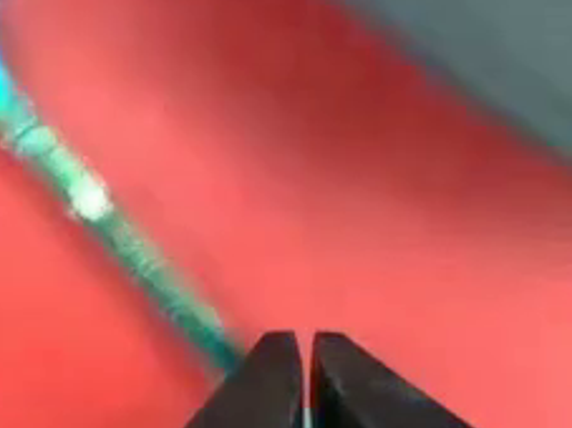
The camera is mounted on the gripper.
How far back from the lens is the spot at (x=233, y=235)? -> 107 mm
Estimate how far from the lens the spot at (x=308, y=31) is. -> 109 mm
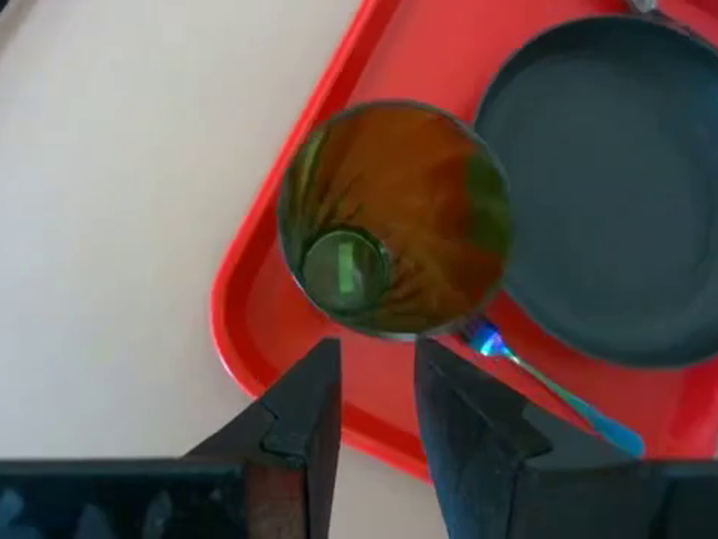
How far back from the lens is the spot at (x=346, y=505)? -> 311 mm
Estimate how far from the lens the spot at (x=337, y=21) is. -> 328 mm
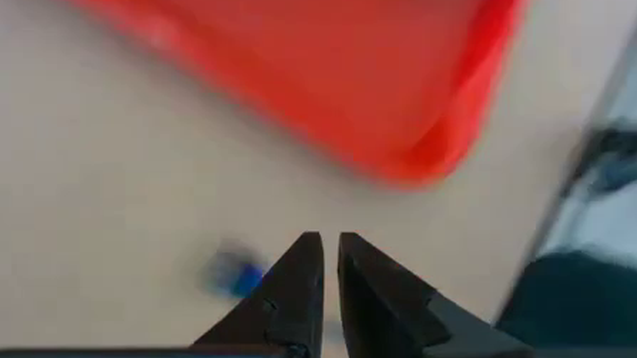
How far back from the lens is the spot at (x=478, y=160)? -> 300 mm
Estimate how far from the lens the spot at (x=476, y=261) is. -> 325 mm
